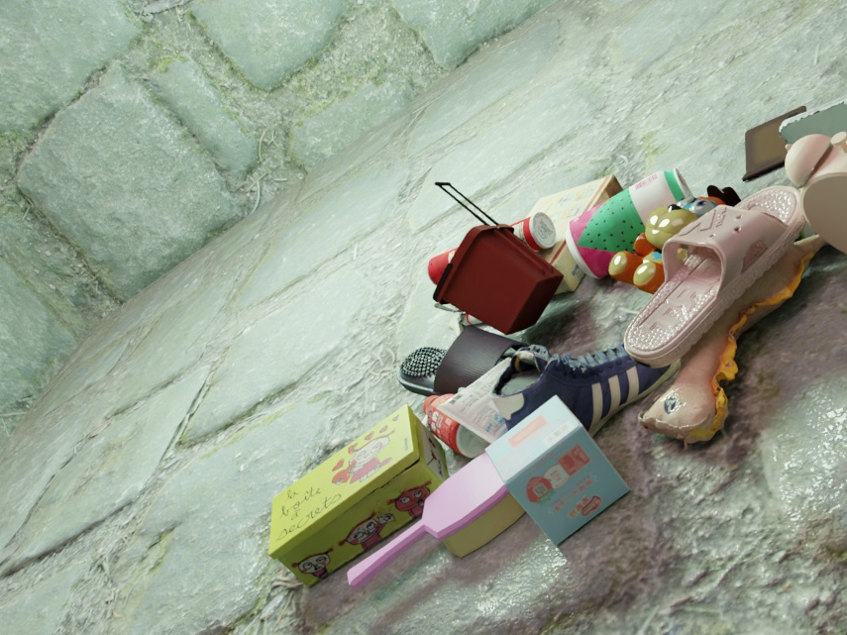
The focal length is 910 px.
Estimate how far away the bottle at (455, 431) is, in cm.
112.7
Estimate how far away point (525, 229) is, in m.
1.309
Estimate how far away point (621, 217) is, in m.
1.160
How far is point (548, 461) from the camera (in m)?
0.851
